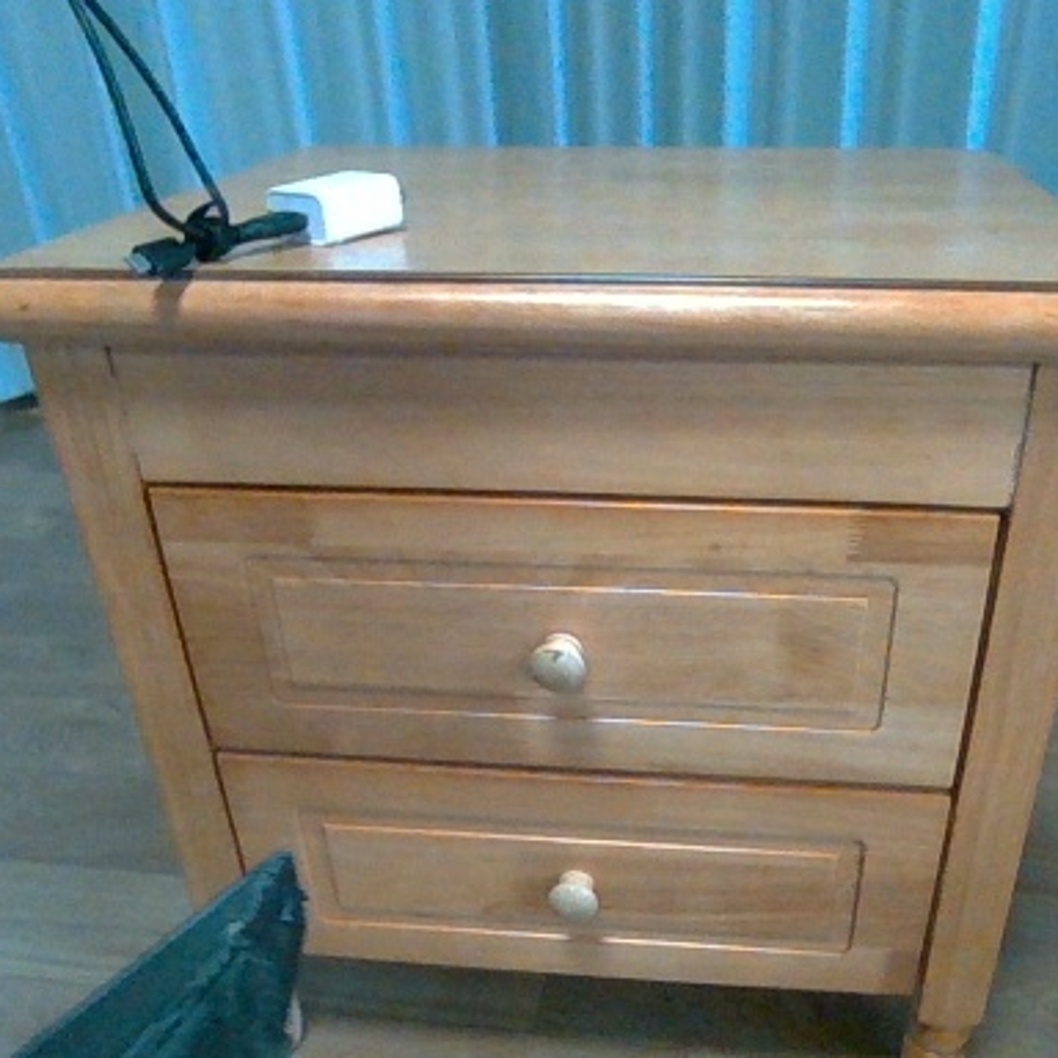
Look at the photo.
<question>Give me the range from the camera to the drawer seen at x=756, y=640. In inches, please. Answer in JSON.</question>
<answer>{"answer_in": 19.5}</answer>
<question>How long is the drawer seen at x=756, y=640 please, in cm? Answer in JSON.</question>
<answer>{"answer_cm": 36.9}</answer>
